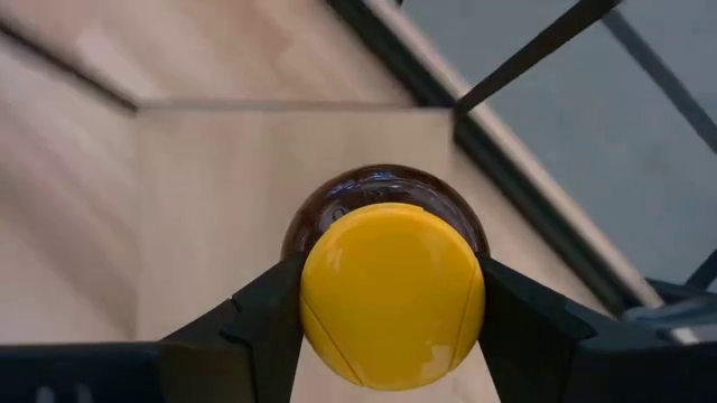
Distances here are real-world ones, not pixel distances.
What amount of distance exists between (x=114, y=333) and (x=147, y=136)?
0.146 meters

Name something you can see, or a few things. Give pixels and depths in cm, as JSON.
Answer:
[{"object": "yellow-capped brown bottle", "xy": [390, 288], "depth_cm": 8.4}]

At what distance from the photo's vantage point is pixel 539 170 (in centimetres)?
29.2

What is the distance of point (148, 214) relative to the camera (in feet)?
0.728

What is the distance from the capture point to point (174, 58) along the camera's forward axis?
27.0cm

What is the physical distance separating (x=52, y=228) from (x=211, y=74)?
159 mm

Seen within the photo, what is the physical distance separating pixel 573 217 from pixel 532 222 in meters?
0.033

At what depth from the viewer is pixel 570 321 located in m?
0.064

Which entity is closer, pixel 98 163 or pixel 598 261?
pixel 98 163

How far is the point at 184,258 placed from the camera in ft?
0.730

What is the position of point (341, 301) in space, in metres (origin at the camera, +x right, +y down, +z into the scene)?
(-0.003, 0.023, 0.085)

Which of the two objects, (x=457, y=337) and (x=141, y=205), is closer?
(x=457, y=337)

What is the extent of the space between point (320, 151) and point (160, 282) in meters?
0.128

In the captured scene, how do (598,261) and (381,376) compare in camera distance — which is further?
(598,261)

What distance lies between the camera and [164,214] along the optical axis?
0.729ft

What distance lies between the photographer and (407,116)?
24.7 centimetres

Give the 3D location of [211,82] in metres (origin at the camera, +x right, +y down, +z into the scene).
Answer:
(-0.109, -0.093, 0.273)

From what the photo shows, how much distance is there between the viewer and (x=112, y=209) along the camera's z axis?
261mm
